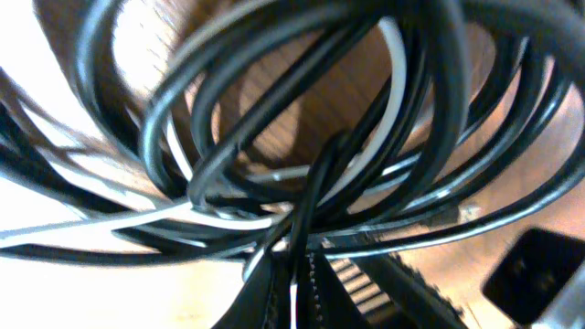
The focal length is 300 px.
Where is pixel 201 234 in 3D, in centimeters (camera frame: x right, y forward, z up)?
(-3.6, 11.3, -2.6)

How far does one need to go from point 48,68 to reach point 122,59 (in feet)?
0.050

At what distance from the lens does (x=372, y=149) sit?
0.102 metres

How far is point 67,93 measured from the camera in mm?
70

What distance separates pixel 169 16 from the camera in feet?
0.211

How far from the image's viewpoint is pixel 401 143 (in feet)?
0.334

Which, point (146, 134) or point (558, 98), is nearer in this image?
point (146, 134)

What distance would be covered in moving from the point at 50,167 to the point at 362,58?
9.5 centimetres

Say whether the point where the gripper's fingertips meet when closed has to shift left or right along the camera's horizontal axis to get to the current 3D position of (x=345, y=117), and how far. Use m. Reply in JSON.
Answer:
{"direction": "right", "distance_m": 0.018}

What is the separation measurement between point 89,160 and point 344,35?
3.19 inches

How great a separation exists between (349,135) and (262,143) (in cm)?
3.0

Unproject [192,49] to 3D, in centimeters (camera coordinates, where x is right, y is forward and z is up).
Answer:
(-2.4, 6.9, 2.7)

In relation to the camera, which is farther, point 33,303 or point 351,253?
point 33,303

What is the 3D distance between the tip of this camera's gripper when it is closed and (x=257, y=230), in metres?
0.028

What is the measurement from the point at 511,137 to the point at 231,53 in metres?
0.115

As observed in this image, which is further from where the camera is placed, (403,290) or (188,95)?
(403,290)

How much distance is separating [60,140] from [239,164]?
5.2 centimetres

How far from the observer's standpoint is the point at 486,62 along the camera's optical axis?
0.105 meters

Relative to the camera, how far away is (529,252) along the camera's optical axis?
13.3 cm

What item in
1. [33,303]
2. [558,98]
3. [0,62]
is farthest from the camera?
[33,303]

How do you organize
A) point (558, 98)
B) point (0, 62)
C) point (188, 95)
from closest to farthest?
point (0, 62), point (188, 95), point (558, 98)

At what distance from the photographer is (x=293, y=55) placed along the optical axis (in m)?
0.083

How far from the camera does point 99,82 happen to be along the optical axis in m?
0.071

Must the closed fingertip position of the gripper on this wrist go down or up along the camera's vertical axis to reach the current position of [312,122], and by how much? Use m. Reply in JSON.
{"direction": "up", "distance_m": 0.048}

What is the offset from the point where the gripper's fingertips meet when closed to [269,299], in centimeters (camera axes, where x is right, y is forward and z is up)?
(-0.5, -2.8, 0.3)

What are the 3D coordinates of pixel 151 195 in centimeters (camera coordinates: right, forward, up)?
(-5.1, 10.5, -1.1)

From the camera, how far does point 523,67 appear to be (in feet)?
0.331
